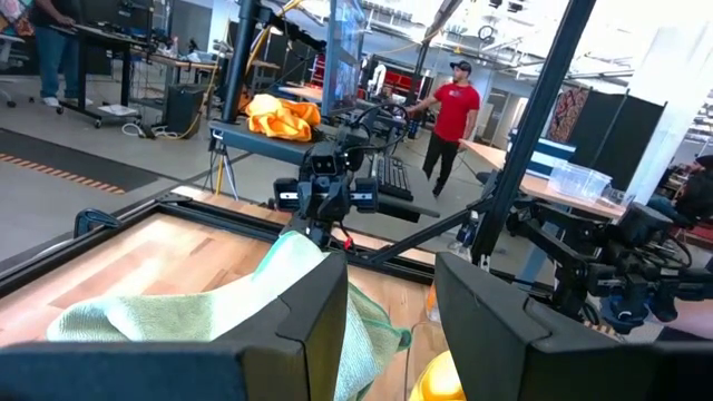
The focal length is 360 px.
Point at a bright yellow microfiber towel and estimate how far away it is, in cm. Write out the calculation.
Position in the image: (281, 117)
Edges: (245, 111), (315, 124)
Size in the image = sqrt((315 - 245)**2 + (124 - 111)**2) = 71 px
True size ~ 23.7 cm
Depth = focal length * true size / size in the image = 360 * 23.7 / 71 = 120.2 cm
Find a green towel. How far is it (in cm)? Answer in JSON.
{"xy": [145, 318], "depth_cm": 33.5}
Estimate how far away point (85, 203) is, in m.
2.514
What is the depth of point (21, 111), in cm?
383.4
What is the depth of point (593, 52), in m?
4.177
